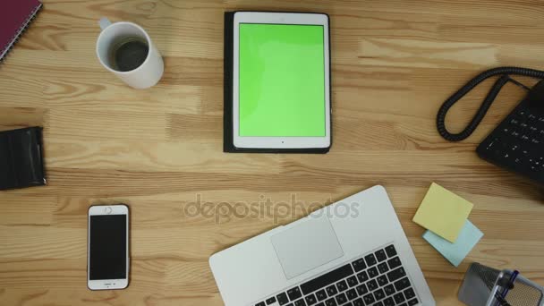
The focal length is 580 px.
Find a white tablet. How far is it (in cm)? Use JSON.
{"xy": [281, 81], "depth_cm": 98.3}
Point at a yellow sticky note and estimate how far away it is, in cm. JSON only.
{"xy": [443, 212], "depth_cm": 101.0}
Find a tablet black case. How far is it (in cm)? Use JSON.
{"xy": [228, 100], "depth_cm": 100.2}
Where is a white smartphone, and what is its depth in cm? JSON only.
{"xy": [107, 247], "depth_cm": 96.8}
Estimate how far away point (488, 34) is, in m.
1.05
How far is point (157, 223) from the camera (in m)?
0.99
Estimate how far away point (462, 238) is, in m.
1.01
